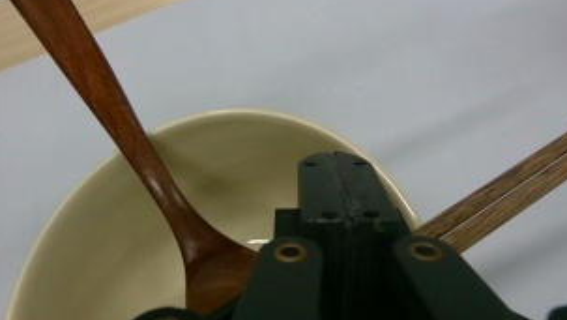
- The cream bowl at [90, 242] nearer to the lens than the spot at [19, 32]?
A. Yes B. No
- A. Yes
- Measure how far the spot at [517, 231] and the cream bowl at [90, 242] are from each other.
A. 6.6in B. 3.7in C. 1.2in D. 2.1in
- A. 6.6in
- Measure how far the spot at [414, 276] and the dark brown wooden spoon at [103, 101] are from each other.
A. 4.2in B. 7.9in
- A. 4.2in
